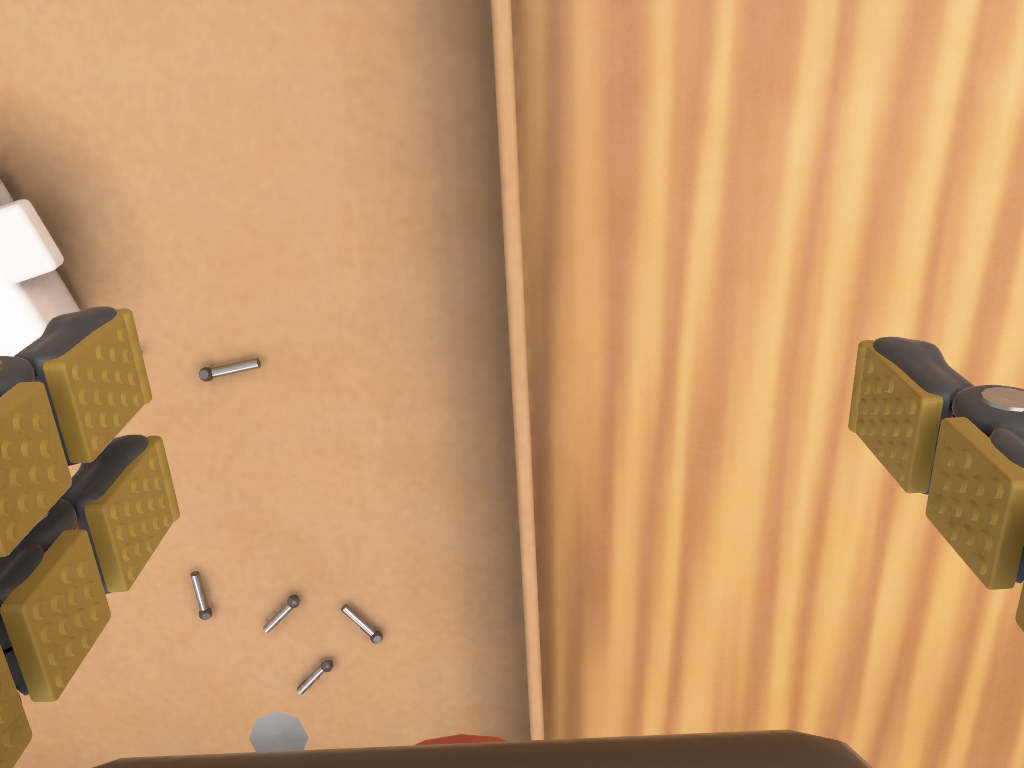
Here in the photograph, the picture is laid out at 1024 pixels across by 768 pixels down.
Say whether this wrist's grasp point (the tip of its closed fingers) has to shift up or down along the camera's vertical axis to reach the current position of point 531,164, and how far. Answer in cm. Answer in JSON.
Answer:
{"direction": "up", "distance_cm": 10.0}

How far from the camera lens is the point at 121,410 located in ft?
0.507

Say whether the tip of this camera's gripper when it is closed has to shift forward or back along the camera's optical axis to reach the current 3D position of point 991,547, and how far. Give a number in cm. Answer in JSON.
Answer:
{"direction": "back", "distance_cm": 4.6}

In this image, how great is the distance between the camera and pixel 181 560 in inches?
18.56

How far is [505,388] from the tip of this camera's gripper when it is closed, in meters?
0.262

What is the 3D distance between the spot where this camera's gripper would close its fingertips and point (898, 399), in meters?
0.070

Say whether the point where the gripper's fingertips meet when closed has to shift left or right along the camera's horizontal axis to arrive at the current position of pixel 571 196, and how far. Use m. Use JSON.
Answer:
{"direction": "right", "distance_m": 0.028}

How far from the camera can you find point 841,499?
1.526 ft

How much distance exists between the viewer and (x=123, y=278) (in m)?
0.407

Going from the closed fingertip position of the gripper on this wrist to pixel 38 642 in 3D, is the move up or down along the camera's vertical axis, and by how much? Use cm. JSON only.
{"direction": "down", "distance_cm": 3.4}

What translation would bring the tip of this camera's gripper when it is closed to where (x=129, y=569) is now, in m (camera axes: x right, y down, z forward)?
(-0.066, 0.030, -0.014)

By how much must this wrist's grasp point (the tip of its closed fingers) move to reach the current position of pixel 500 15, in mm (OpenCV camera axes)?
(-3, -131, 138)

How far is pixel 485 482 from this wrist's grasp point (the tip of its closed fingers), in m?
0.288

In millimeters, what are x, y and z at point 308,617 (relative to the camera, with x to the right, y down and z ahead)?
(-113, 129, 488)

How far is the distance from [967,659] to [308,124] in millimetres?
463

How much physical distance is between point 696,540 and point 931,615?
14.6cm

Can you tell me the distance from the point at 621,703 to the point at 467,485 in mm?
177

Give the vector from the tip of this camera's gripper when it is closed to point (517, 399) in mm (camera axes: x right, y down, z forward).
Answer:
(4, 4, 199)

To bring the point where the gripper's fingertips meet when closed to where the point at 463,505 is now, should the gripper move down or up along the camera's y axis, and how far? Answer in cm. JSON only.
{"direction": "down", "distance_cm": 6.0}

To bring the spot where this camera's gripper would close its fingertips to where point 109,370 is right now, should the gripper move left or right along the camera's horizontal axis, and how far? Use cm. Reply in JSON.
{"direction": "left", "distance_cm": 6.7}
